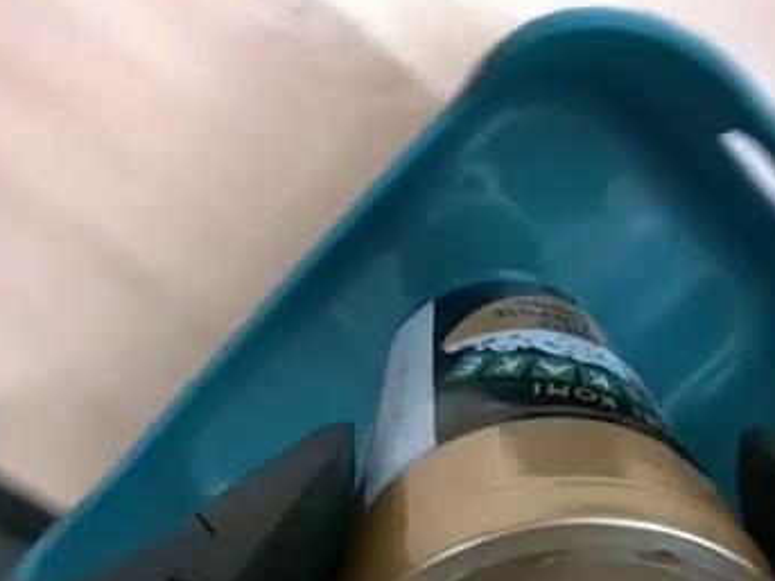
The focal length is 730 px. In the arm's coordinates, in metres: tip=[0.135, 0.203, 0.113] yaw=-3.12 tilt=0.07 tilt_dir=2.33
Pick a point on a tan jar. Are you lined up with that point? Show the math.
Tan jar: at (536, 527)
Spot straight below the gripper: (558, 451)
Error right in the picture: about -0.008 m
Error up in the picture: about 0.015 m, ignoring height (the point only appears below the landing spot because of the viewpoint)
Picture right, in the arm's axes = (cos(yaw), sin(yaw)) = (cos(-3.12), sin(-3.12)) = (-1.000, -0.022)
Picture up, in the arm's axes = (-sin(yaw), cos(yaw)) = (0.022, -1.000)
Move = error right * picture right + error up * picture up = -0.008 * (-1.000, -0.022) + 0.015 * (0.022, -1.000) = (0.008, -0.015) m
New position = tip + move = (0.135, 0.203) + (0.008, -0.015) = (0.143, 0.188) m
Length of the move = sqrt(0.008^2 + (-0.015)^2) = 0.017 m
Lined up (within 0.02 m)? 0.017 < 0.02, so yes
